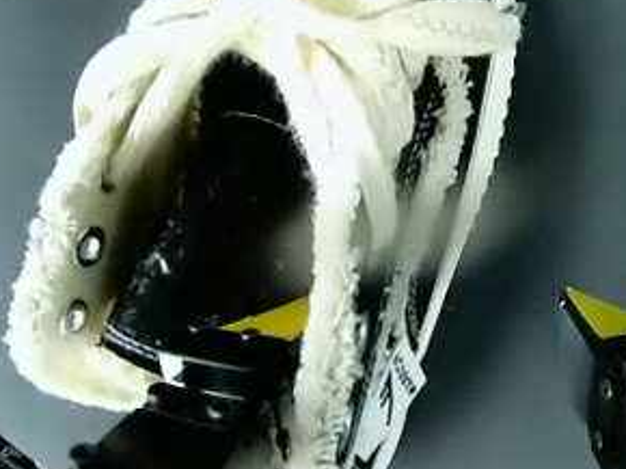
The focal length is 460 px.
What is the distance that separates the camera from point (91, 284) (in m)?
0.098

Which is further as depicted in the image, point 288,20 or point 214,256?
point 214,256

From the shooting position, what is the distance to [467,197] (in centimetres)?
11.8

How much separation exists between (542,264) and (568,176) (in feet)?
0.109

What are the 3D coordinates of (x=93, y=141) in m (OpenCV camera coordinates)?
(-0.046, -0.016, 0.084)

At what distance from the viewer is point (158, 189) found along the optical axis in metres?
0.099

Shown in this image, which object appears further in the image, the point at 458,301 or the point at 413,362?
the point at 458,301

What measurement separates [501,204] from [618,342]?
0.077 m

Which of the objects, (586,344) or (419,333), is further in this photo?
(419,333)

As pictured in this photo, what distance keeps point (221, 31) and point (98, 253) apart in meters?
0.056

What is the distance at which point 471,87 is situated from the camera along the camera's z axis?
96mm

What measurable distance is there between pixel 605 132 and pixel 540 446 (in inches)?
5.40

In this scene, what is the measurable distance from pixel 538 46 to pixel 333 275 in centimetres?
11.1

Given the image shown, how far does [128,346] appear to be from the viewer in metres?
0.089

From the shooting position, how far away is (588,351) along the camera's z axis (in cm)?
8.2

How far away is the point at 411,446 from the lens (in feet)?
0.607

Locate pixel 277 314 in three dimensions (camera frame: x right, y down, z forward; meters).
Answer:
(-0.008, 0.016, 0.091)

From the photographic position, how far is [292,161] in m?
0.090

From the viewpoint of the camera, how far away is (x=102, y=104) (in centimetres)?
8.4

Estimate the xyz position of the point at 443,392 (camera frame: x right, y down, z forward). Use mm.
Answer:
(48, 65, 172)

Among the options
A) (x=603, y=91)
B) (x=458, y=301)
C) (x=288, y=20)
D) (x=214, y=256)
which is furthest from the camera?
(x=458, y=301)

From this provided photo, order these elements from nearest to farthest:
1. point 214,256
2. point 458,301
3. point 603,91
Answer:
point 214,256, point 603,91, point 458,301
